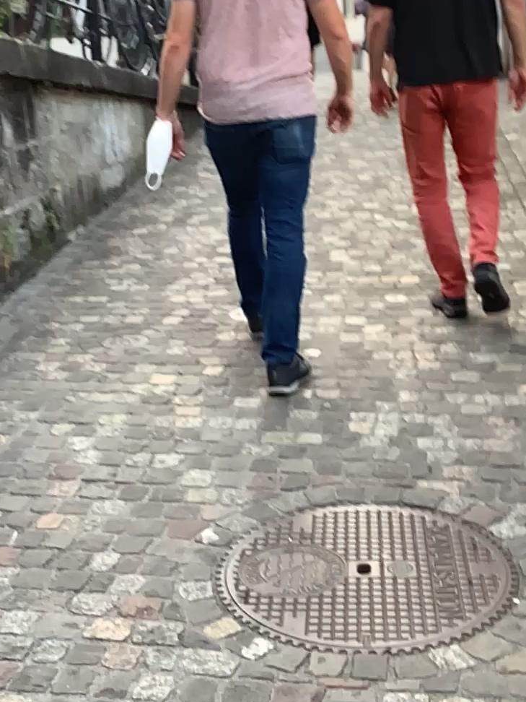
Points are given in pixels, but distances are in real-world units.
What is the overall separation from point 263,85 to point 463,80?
99 cm

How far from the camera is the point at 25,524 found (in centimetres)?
318

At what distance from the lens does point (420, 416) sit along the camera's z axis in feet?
12.3

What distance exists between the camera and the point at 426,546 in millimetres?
2959

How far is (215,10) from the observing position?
3.77 metres

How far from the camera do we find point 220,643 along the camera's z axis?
102 inches

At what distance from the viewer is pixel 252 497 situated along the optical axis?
3.27 meters

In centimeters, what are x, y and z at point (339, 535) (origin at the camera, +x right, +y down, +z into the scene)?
(20, 48, 304)

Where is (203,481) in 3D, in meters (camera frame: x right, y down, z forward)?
(-0.17, 0.38, 3.38)

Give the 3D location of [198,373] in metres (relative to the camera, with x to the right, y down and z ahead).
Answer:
(-0.24, 0.08, 4.25)

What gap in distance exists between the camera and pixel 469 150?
14.6 feet

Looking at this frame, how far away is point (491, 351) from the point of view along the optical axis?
4282 millimetres

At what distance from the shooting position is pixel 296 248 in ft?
13.5
